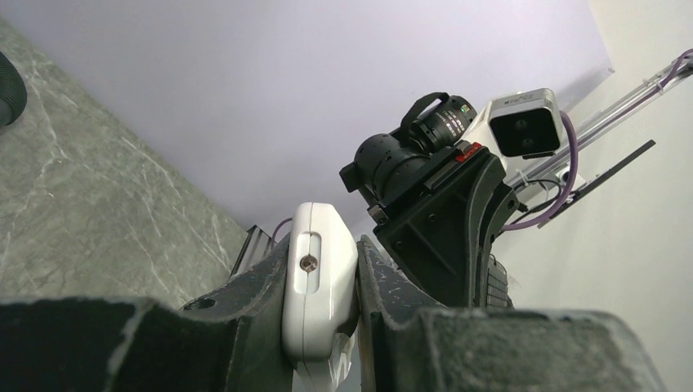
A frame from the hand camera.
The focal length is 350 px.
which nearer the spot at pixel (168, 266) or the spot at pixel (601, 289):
the spot at pixel (168, 266)
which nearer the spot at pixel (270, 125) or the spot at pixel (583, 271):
the spot at pixel (270, 125)
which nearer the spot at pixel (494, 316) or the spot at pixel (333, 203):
the spot at pixel (494, 316)
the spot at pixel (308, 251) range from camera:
4.0 in
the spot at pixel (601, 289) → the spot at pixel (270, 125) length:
42.8 in
